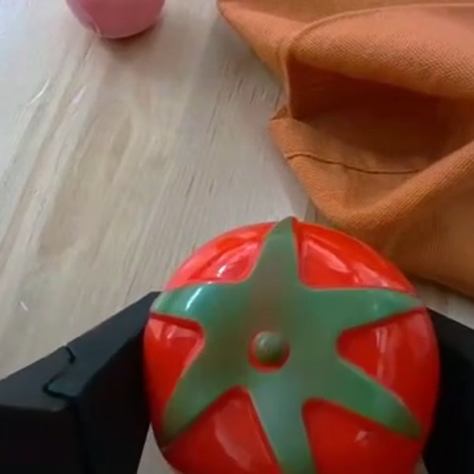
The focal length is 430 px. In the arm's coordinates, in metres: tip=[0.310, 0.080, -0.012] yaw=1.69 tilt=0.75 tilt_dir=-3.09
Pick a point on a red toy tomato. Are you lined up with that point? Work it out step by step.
Red toy tomato: at (289, 345)
Going straight down, the gripper lands at: (281, 315)
Gap right in the image ≈ -0.005 m
Gap up in the image ≈ -0.015 m
Image right, in the arm's axes = (cos(yaw), sin(yaw)) = (cos(1.69), sin(1.69)) = (-0.119, 0.993)
Image up, in the arm's axes = (-sin(yaw), cos(yaw)) = (-0.993, -0.119)
Move = gap right × image right + gap up × image up = -0.005 × (-0.119, 0.993) + (-0.015) × (-0.993, -0.119) = (0.015, -0.003) m
Target = tip + move = (0.310, 0.080) + (0.015, -0.003) = (0.325, 0.077) m
Length of the move = √(0.015² + (-0.003)²) = 0.015 m
Lined up (within 0.02 m)? 0.015 < 0.02, so yes
